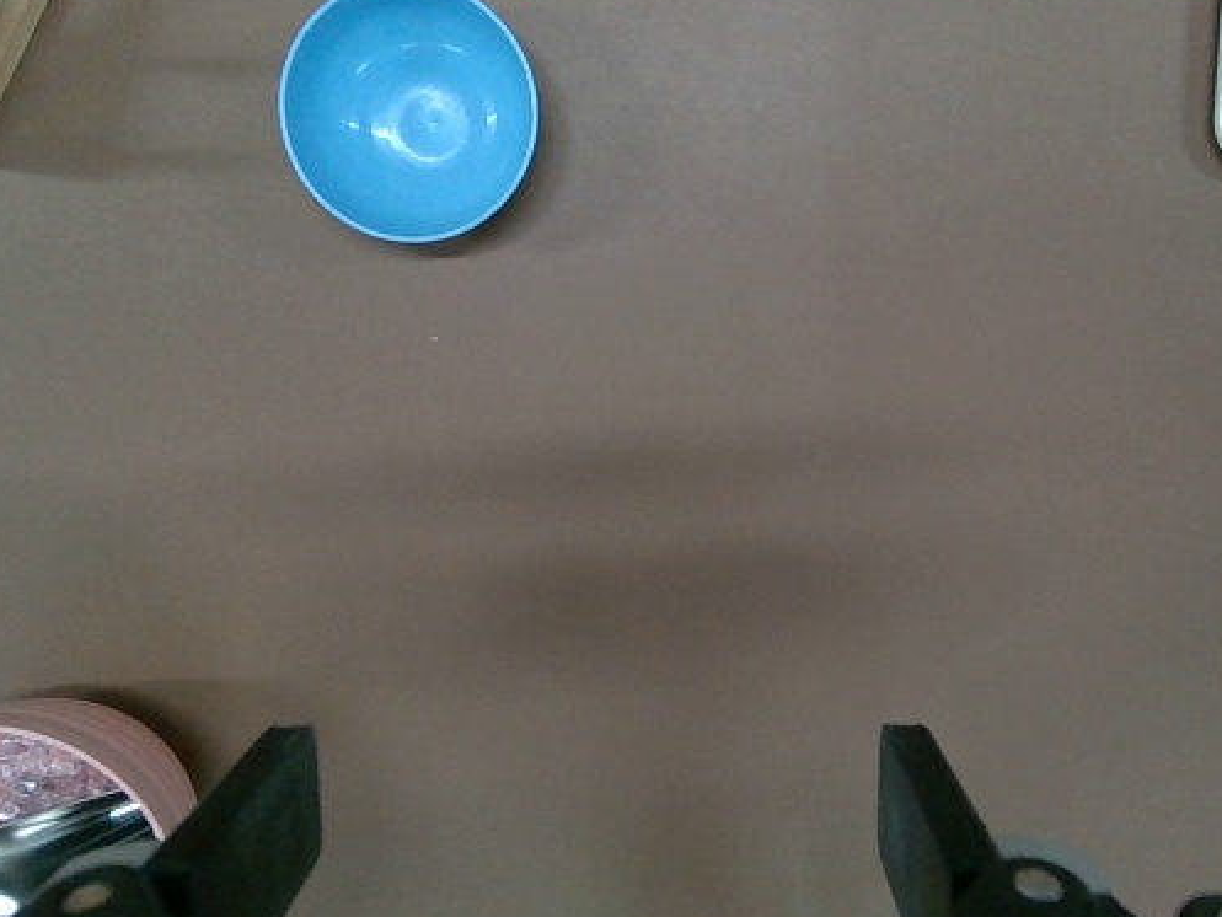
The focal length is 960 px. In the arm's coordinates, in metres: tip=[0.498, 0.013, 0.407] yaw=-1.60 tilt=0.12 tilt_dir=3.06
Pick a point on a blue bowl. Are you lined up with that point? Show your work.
Blue bowl: pixel (404, 94)
Spot straight below the gripper: (648, 352)
Gap right in the image: about -0.131 m
Gap up in the image: about 0.149 m
Image right, in the arm's axes = (cos(yaw), sin(yaw)) = (cos(-1.60), sin(-1.60)) = (-0.029, -1.000)
Image up, in the arm's axes = (-sin(yaw), cos(yaw)) = (1.000, -0.029)
Move = gap right * image right + gap up * image up = -0.131 * (-0.029, -1.000) + 0.149 * (1.000, -0.029) = (0.153, 0.127) m
Goal = tip + move = (0.498, 0.013) + (0.153, 0.127) = (0.651, 0.140) m
Length of the move = sqrt(0.153^2 + 0.127^2) = 0.199 m
Lined up (within 0.02 m)? 0.199 >= 0.02, so no
